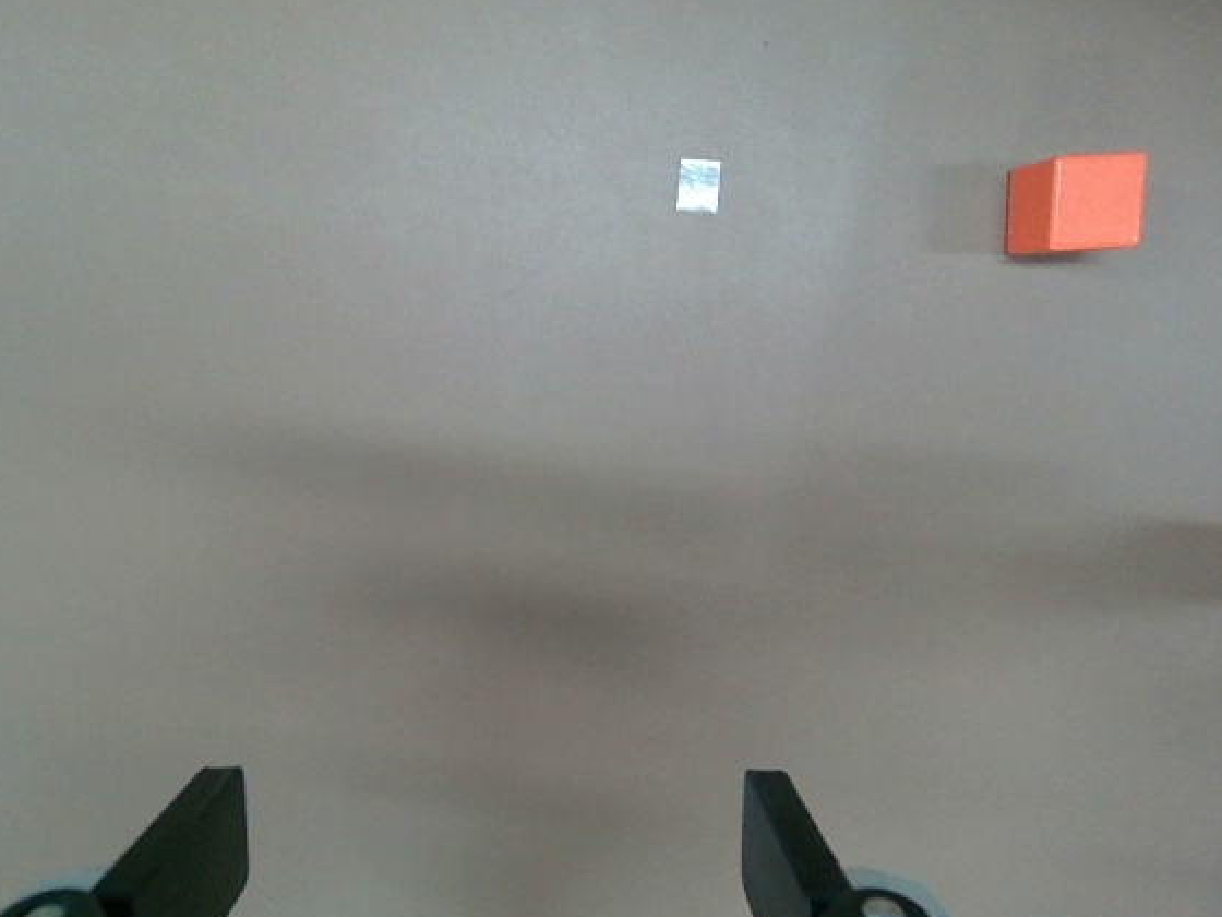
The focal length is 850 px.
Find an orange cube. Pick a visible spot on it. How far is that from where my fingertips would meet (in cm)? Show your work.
Where the fingertips would meet: pixel (497, 790), depth ~ 16.4 cm
Orange cube: pixel (1074, 204), depth ~ 45.5 cm
Ahead = object depth - fingertip depth = 45.5 - 16.4 = 29.1 cm
Right of the fingertips ~ 29.5 cm
Down from the fingertips ~ -20.7 cm
Straight-line distance = sqrt(ahead**2 + right**2 + down**2) = sqrt(29.1**2 + 29.5**2 + (-20.7)**2) = 46.3 cm
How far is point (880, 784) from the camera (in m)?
0.575
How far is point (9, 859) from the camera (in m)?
0.593
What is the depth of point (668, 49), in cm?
48.5
